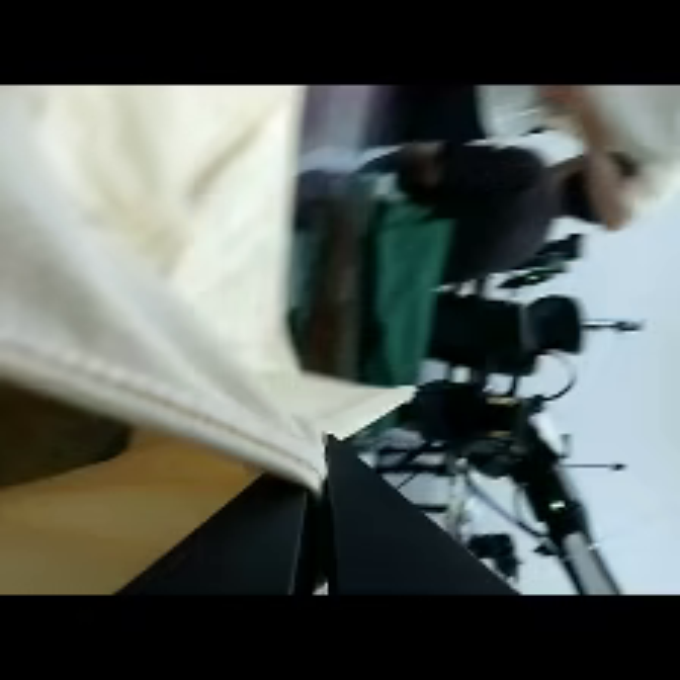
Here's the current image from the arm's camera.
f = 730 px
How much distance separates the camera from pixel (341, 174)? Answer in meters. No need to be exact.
0.94
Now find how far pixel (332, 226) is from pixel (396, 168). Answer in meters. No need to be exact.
0.36
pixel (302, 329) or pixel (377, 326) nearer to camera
pixel (302, 329)
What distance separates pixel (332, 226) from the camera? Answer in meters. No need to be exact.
0.92
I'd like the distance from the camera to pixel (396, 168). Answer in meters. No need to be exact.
1.22
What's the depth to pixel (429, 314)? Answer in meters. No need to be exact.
1.15
